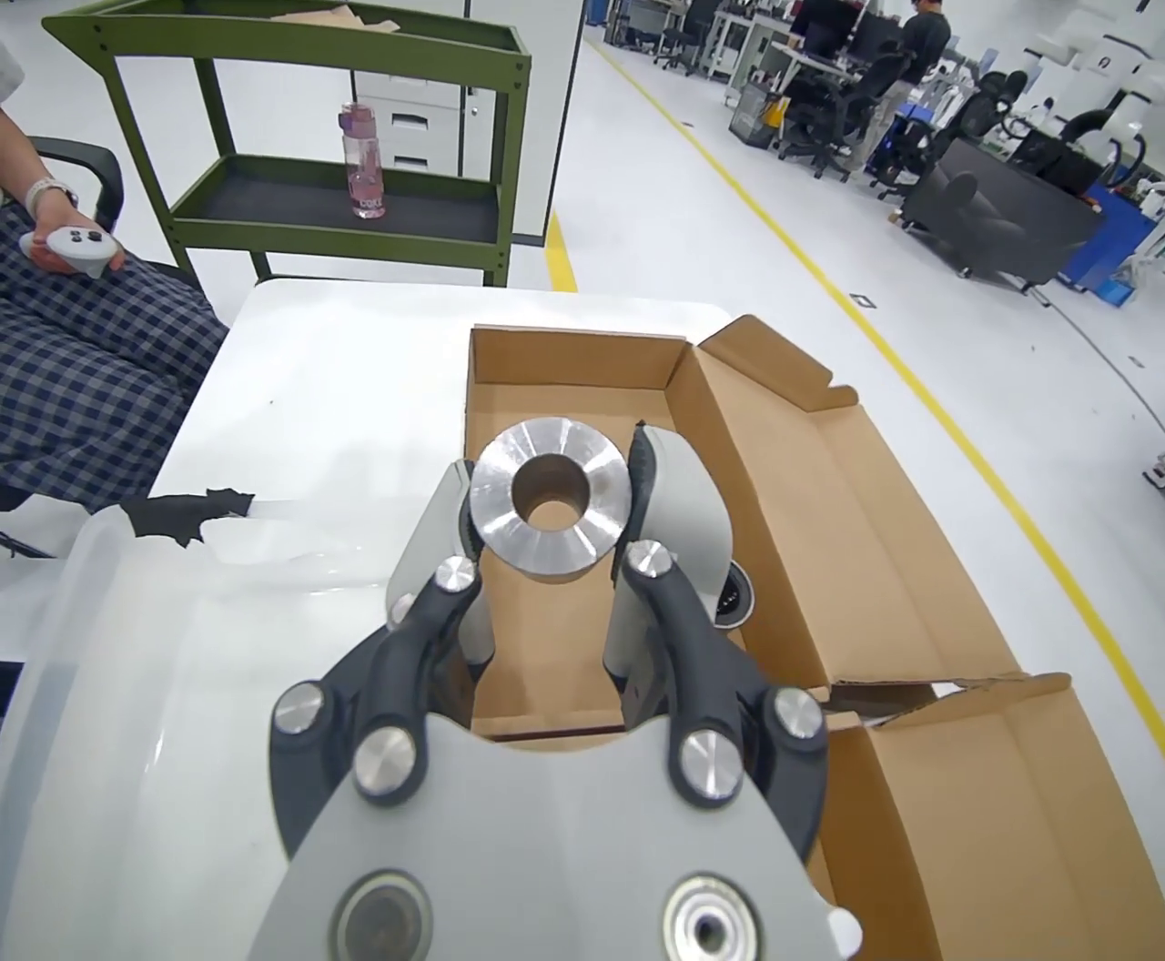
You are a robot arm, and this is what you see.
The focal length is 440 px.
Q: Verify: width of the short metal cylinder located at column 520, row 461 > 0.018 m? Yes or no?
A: yes
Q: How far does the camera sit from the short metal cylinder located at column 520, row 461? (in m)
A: It's 0.112 m away.
